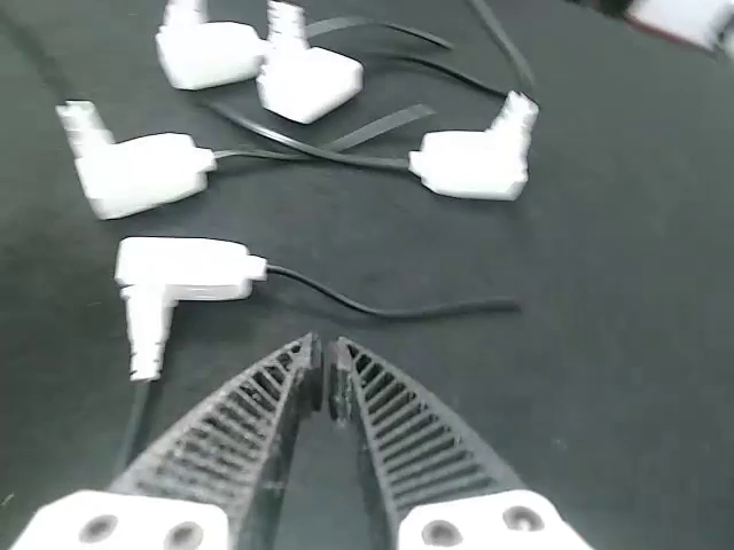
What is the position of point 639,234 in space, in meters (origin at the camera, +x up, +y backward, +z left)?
(0.018, -0.284, -0.151)

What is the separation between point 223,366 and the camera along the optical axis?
0.747 ft

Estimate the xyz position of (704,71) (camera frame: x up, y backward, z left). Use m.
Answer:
(0.133, -0.354, -0.234)

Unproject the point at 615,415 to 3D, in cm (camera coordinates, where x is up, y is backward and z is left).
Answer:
(-6.7, -23.5, -11.4)

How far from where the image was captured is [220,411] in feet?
0.32

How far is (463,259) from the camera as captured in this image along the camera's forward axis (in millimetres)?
266

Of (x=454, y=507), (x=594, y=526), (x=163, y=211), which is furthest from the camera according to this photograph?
(x=163, y=211)

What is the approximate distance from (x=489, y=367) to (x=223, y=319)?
0.406 ft

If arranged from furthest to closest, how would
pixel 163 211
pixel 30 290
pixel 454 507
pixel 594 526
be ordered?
pixel 163 211
pixel 30 290
pixel 594 526
pixel 454 507

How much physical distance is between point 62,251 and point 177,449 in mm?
195

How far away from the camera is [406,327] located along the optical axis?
245 millimetres

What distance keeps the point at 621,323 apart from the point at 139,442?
22.6cm

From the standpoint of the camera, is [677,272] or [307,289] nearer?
[307,289]

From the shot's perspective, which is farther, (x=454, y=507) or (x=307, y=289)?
(x=307, y=289)

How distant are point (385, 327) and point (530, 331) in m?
0.07

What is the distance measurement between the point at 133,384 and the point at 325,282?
0.09 metres

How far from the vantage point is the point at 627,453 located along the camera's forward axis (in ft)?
0.75

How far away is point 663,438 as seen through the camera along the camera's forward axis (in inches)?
9.14

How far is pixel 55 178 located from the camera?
26.4 centimetres

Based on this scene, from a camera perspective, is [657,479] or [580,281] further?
[580,281]

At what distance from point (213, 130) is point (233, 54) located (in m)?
0.05

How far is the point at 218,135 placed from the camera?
286 mm

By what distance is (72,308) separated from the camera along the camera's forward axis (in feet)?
0.77
